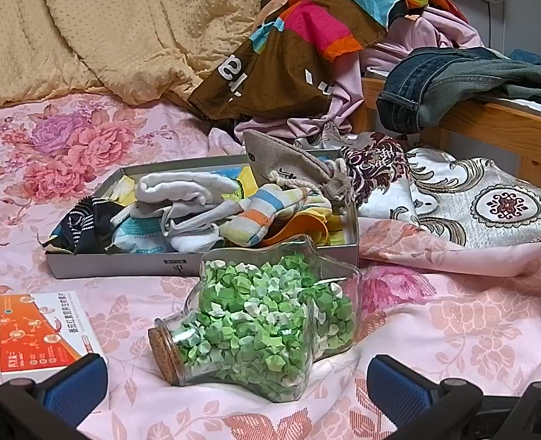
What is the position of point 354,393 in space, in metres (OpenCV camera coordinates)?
(0.059, 0.116, 0.254)

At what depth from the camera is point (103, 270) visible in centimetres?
41.9

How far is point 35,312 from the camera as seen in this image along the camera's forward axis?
0.955 feet

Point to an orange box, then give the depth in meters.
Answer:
[40, 333], 0.262 meters

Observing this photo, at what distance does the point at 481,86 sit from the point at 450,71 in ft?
0.18

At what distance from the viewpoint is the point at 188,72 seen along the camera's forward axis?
2.858ft

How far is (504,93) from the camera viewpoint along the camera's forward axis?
48.4 cm

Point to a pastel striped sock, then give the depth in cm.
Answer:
(265,213), 38.1 cm

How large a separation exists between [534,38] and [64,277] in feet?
9.59

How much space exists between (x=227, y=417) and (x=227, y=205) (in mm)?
222

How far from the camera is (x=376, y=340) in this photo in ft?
1.01

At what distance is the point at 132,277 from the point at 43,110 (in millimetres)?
620

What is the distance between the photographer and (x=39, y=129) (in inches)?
30.28

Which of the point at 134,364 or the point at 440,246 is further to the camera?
the point at 440,246

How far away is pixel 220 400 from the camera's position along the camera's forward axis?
0.27 meters

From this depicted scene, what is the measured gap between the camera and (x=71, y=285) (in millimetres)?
411

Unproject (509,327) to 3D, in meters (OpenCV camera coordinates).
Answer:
(0.199, 0.082, 0.285)

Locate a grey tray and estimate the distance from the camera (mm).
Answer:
(122, 265), 416 mm

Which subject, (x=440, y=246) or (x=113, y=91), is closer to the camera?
(x=440, y=246)

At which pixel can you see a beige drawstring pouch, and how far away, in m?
(287,161), 0.461 m

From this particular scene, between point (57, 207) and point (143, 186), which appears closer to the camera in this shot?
point (143, 186)

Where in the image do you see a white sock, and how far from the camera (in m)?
(177, 187), 0.415 m
